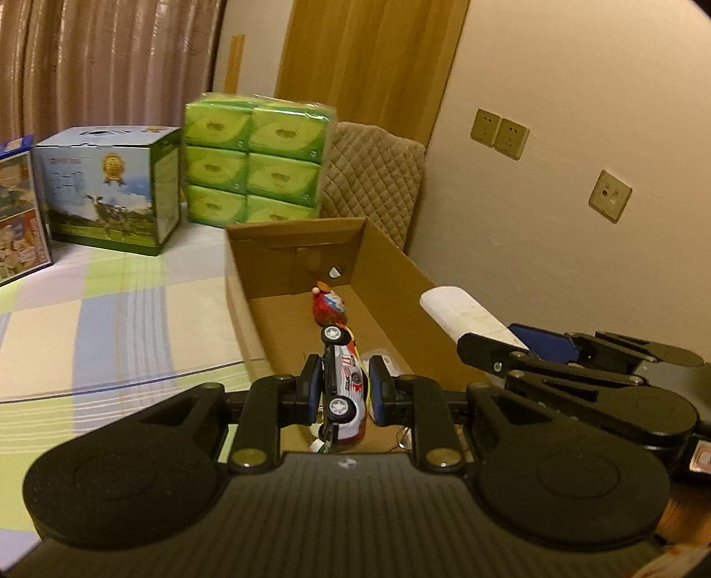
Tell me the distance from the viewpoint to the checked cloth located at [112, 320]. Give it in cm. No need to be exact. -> 38cm
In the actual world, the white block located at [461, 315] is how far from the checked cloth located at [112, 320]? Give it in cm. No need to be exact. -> 45cm
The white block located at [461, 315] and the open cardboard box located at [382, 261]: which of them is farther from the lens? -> the open cardboard box
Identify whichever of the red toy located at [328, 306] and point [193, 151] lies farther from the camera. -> point [193, 151]
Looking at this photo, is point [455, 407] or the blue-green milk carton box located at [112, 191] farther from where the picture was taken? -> the blue-green milk carton box located at [112, 191]
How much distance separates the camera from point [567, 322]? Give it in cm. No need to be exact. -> 66cm
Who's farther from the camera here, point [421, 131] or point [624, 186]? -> point [421, 131]
